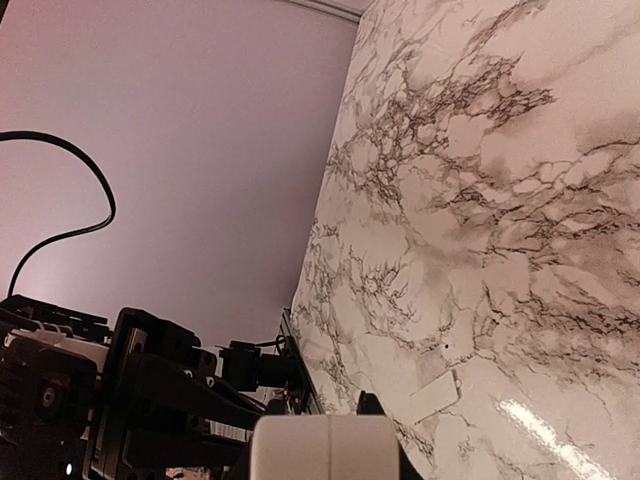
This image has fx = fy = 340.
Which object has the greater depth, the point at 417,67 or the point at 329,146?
The point at 329,146.

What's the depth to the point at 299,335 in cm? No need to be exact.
64 centimeters.

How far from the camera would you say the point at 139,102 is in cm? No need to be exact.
66 centimeters.

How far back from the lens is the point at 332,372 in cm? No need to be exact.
45 centimeters.

